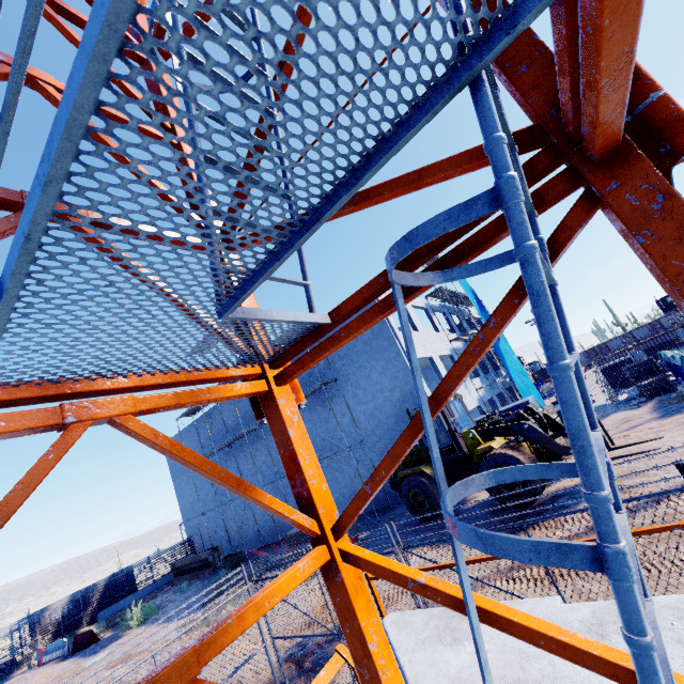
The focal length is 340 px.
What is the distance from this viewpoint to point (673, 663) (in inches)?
74.7

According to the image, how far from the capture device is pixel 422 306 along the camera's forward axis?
25672 mm

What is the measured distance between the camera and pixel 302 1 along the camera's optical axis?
672mm

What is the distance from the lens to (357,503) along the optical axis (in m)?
2.15

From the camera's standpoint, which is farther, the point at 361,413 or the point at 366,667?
the point at 361,413

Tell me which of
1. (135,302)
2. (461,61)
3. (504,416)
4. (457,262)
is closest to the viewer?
(461,61)

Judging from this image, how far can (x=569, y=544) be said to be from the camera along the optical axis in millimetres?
847

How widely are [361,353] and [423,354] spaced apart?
3.84 meters

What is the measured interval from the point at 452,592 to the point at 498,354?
2902cm

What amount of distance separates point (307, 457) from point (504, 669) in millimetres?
1976

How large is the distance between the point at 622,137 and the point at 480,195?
35.8 inches

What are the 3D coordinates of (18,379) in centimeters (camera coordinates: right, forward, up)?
(-137, 145, -16)

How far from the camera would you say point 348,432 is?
2131 cm

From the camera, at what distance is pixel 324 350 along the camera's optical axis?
2.29 metres

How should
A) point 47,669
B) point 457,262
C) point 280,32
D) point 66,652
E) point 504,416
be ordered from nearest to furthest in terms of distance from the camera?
1. point 280,32
2. point 457,262
3. point 504,416
4. point 47,669
5. point 66,652

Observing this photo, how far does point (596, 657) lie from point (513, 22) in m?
2.32

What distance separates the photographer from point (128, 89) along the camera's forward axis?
10.3ft

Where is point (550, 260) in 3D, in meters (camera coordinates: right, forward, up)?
(0.94, 1.53, 0.37)

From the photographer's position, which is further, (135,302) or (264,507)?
(264,507)

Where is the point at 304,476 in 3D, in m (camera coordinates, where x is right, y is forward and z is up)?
(-0.26, 2.35, -0.92)

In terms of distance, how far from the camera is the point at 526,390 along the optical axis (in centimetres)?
2900

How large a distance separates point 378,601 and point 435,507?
431 inches
